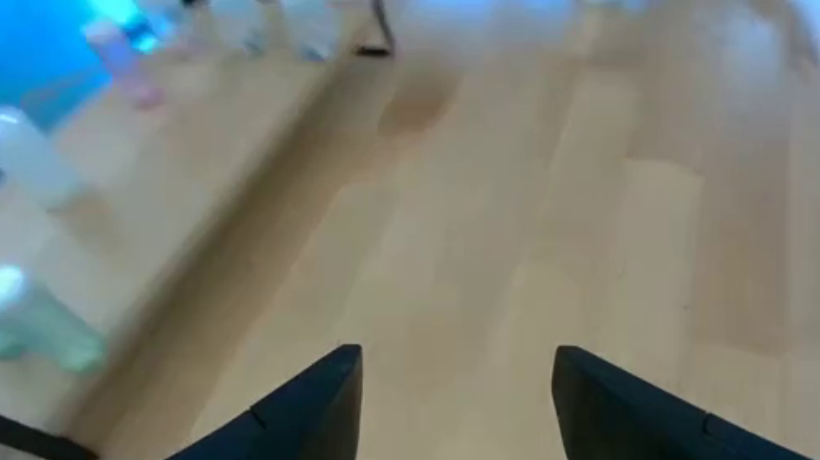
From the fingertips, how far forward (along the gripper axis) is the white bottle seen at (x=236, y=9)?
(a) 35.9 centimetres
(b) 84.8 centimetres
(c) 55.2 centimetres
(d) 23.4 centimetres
a
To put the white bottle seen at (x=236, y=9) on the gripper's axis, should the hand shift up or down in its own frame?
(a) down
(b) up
b
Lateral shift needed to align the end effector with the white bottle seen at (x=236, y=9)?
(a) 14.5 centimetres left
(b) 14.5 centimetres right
a
